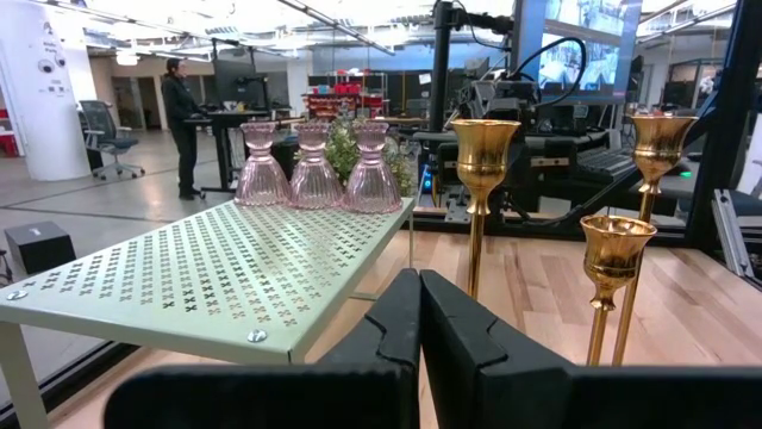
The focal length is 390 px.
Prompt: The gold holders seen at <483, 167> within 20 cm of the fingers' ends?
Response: Yes

